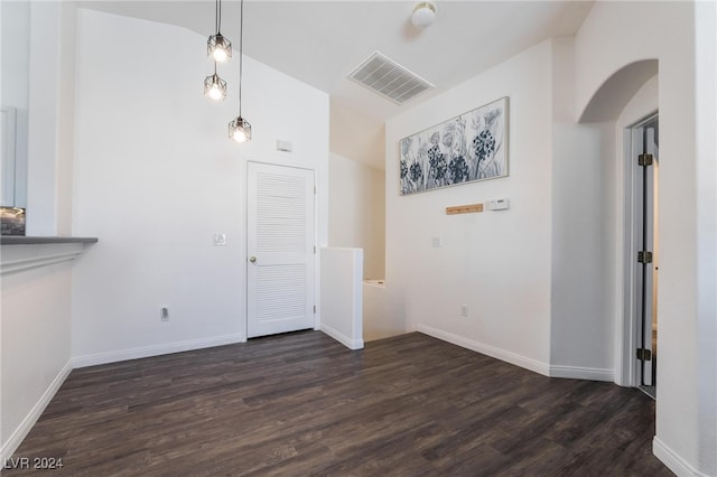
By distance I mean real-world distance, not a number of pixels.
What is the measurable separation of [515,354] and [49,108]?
4.48m

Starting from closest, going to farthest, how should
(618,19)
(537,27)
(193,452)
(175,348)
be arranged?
(193,452)
(618,19)
(537,27)
(175,348)

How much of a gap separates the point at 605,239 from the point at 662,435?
1.48 m

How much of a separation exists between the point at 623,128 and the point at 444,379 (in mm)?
2533

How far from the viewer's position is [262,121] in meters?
3.55

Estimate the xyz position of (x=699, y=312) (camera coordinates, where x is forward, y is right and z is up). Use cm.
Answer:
(142, 162, -35)

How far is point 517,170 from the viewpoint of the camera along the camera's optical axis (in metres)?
2.86

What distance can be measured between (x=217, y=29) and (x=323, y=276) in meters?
2.91

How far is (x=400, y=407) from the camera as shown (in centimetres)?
208

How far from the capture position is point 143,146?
2.93 m

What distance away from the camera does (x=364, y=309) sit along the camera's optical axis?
17.7 ft

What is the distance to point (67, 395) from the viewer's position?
86.0 inches

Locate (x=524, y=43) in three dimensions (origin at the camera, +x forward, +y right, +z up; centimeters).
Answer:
(272, 152, 179)

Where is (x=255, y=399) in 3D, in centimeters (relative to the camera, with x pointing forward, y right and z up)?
(218, -75, -118)

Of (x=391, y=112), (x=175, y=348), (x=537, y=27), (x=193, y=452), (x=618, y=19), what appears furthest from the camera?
(x=391, y=112)

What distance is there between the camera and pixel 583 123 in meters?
2.55

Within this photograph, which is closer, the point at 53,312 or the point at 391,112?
the point at 53,312

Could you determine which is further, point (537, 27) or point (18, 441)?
point (537, 27)

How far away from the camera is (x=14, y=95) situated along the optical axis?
229cm

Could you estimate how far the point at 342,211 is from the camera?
6.07 metres

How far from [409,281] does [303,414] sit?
2.49 meters

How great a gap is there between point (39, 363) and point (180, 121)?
235 cm
